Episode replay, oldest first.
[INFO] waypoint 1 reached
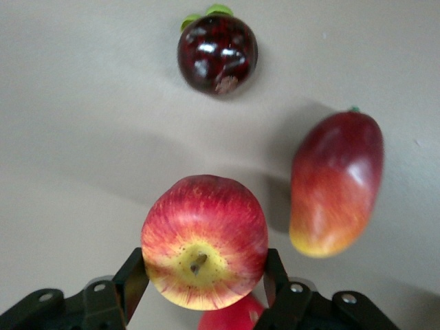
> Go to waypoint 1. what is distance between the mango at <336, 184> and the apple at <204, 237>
Roughly 110 mm in a straight line.
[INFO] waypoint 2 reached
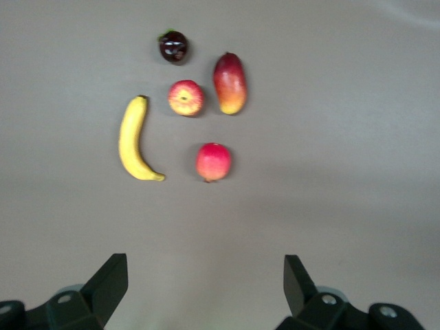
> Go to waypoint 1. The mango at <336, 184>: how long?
Around 113 mm, longest side.
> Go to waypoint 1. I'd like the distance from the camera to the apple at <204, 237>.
Estimated at 130 mm.
